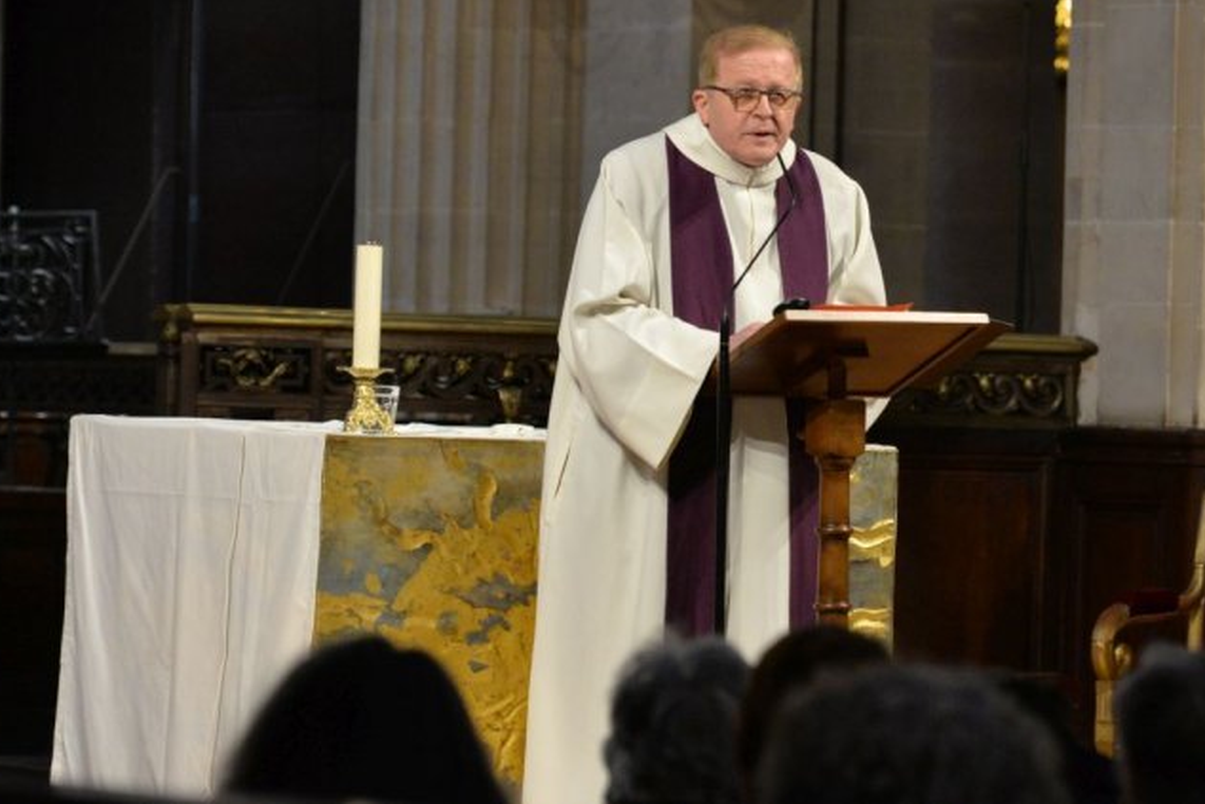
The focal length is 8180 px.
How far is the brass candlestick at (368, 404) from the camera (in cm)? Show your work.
Opposite edges: (368, 366), (368, 434)
Real size ≈ 15.6 cm
Apparent size = 434 - 366 = 68 px
Distance from the camera = focal length · real size / apparent size = 8180 · 15.6 / 68 = 1876.6 cm
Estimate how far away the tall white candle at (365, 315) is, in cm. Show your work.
Opposite edges: (369, 241), (365, 371)
Real size ≈ 28.8 cm
Apparent size = √((369 - 365)² + (371 - 241)²) = 130 px
Distance from the camera = focal length · real size / apparent size = 8180 · 28.8 / 130 = 1812.2 cm
